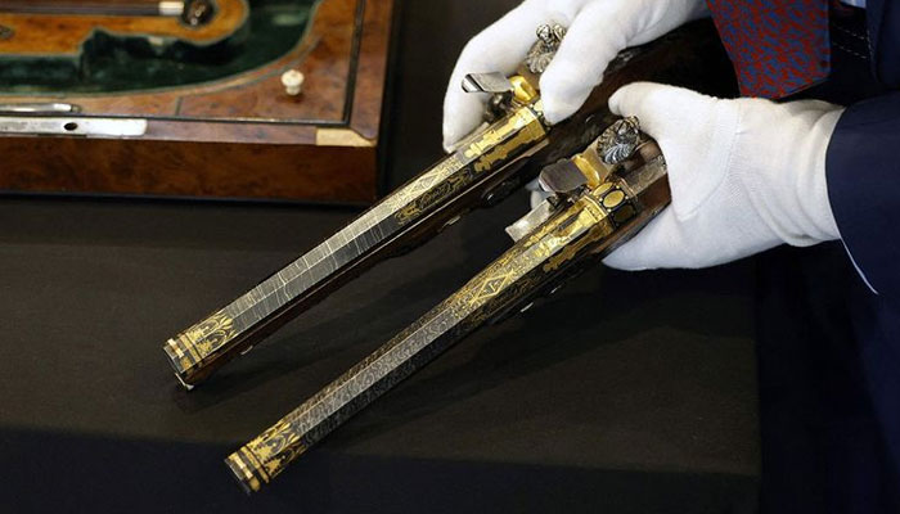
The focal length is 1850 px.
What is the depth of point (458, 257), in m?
1.019
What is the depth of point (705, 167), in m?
0.897
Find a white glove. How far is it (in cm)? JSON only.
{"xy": [729, 175], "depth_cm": 89.5}
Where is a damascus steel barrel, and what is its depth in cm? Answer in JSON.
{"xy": [477, 298], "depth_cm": 89.6}
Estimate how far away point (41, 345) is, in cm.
95.6
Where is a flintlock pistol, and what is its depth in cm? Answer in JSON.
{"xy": [445, 188], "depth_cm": 92.0}
